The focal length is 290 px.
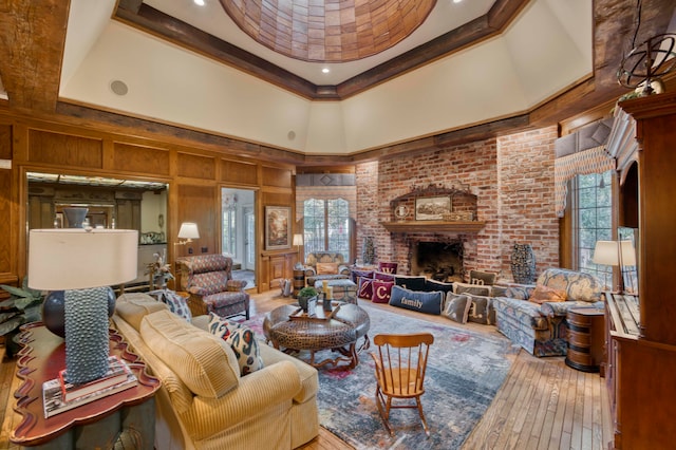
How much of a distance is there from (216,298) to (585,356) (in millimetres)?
4642

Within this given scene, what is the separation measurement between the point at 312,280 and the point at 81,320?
442 cm

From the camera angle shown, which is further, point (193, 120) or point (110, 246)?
point (193, 120)

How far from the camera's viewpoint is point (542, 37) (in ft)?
11.3

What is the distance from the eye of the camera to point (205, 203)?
18.7ft

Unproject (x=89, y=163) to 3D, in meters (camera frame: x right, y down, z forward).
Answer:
(-3.72, -0.92, 4.39)

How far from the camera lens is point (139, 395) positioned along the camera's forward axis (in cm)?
146

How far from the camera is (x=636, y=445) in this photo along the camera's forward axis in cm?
166

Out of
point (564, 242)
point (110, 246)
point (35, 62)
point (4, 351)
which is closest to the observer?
point (110, 246)

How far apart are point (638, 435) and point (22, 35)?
4.62 meters

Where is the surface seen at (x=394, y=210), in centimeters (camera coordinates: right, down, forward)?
(128, -32, 664)

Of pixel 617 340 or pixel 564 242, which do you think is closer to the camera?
pixel 617 340

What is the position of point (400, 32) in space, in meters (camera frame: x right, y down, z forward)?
(0.87, -2.68, 4.09)

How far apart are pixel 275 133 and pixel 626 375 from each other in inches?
234

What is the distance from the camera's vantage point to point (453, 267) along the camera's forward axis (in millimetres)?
6215

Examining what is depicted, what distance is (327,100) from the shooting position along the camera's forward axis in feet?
19.6

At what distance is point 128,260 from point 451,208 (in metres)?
5.46

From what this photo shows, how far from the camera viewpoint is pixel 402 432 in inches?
86.8

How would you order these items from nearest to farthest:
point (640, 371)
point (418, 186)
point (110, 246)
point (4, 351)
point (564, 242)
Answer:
point (110, 246)
point (640, 371)
point (4, 351)
point (564, 242)
point (418, 186)

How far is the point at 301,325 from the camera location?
315 cm

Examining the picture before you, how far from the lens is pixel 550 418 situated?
2344mm

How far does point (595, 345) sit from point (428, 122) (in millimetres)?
4058

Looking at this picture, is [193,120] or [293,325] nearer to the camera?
[293,325]
